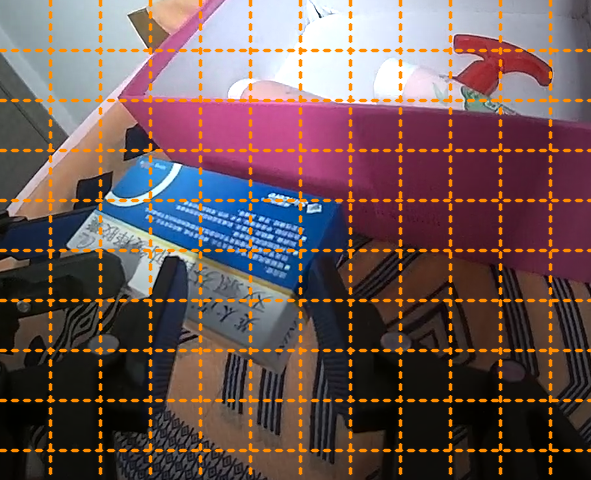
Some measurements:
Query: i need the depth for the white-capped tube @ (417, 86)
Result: 20.2 centimeters
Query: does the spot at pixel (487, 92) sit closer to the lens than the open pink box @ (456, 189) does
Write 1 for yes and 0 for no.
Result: 0
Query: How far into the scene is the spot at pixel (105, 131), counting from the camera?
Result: 41.5 centimeters
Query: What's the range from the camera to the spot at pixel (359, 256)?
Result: 21.9 centimeters
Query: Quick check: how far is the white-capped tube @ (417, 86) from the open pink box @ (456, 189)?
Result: 8.5 centimeters
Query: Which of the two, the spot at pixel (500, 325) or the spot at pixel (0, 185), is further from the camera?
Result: the spot at pixel (0, 185)
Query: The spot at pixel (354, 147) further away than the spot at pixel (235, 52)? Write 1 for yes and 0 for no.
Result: 0
